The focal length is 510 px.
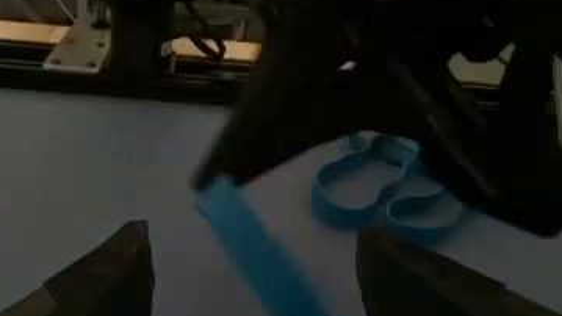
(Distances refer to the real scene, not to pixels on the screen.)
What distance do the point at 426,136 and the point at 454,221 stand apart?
0.19 m

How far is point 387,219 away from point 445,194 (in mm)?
63

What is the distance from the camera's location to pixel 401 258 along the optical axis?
0.09 meters

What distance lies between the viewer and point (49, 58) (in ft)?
1.44

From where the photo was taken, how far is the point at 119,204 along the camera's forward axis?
1.028 feet

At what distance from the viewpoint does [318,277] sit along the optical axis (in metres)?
0.29

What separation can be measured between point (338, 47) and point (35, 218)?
216 millimetres

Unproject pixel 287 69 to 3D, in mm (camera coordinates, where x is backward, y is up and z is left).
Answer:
(-166, 29, -2)

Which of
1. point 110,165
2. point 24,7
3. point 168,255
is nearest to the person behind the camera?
point 168,255

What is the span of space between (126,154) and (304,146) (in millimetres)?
224

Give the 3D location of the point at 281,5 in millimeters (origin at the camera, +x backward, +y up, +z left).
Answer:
(-171, 51, 0)

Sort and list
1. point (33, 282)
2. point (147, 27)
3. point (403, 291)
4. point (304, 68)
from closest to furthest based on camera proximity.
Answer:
point (403, 291) < point (304, 68) < point (33, 282) < point (147, 27)

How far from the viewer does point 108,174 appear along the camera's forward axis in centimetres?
33.9

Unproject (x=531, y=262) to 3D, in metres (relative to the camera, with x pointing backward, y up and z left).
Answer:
(-0.338, -0.065, -0.155)

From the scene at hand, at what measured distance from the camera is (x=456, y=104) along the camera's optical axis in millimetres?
178

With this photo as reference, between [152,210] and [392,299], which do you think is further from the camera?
[152,210]

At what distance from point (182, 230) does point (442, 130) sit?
0.17 meters

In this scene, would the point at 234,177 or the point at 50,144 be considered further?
the point at 50,144

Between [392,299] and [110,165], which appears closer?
[392,299]

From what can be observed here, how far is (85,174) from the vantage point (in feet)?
1.09

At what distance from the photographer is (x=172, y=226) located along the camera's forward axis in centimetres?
30.5

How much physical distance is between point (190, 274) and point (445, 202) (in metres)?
0.19

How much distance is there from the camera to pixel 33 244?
0.27m
